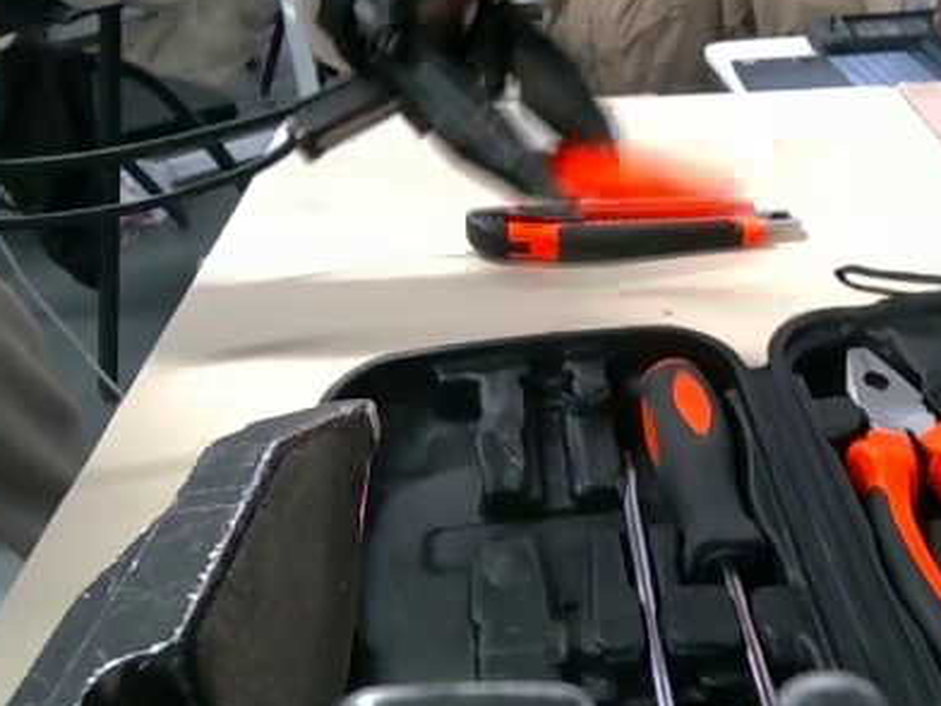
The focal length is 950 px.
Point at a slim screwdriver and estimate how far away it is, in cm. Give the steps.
Location: (685, 426)
Edge pixels: (686, 554), (759, 532)
Size in pixels = √((759 - 686)² + (554 - 532)²) = 76 px
Real size ≈ 2.1 cm
Depth = focal length × real size / size in pixels = 950 × 2.1 / 76 = 26.2 cm
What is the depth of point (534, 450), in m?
0.30
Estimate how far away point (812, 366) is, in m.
0.33
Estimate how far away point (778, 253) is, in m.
0.46
